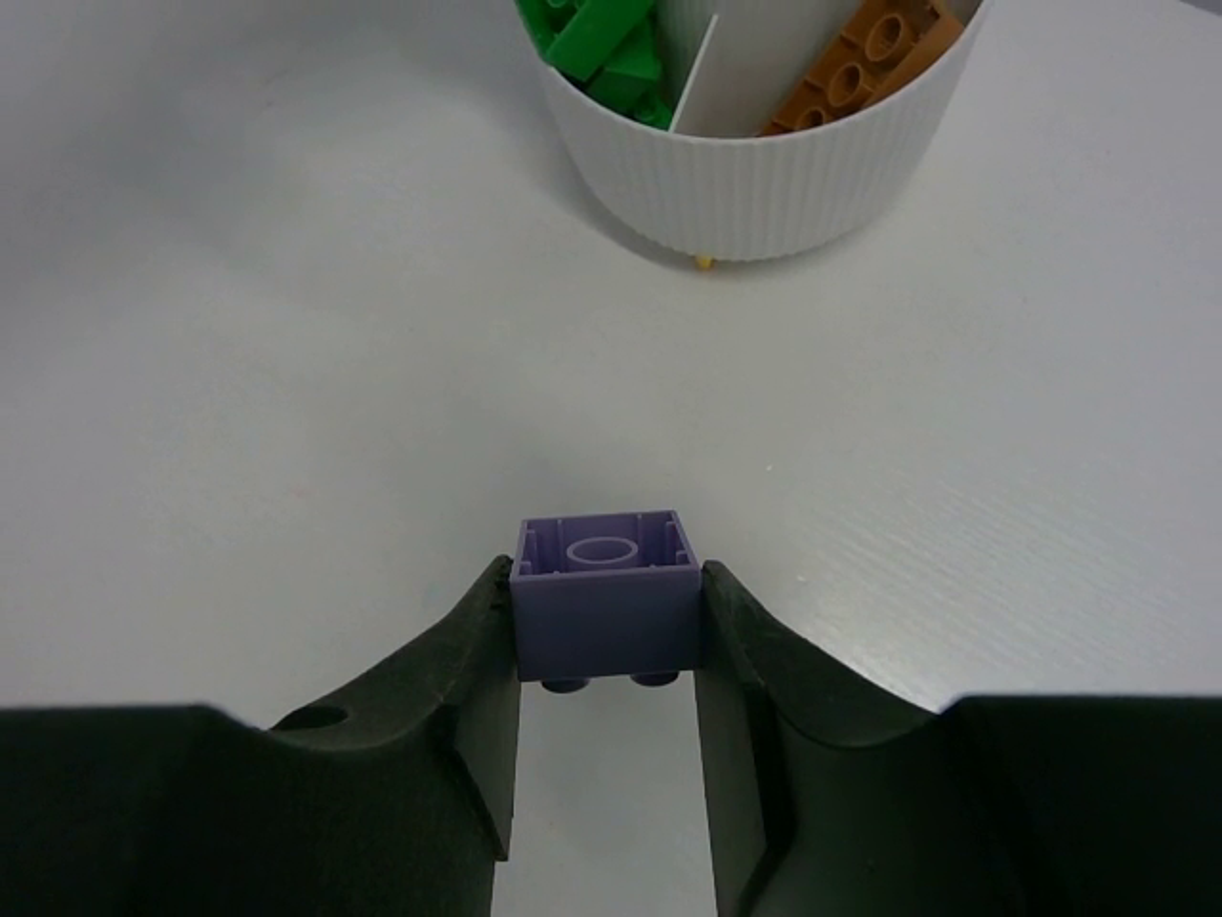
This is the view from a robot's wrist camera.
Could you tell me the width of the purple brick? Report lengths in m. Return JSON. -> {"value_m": 0.031}
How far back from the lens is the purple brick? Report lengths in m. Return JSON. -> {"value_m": 0.124}
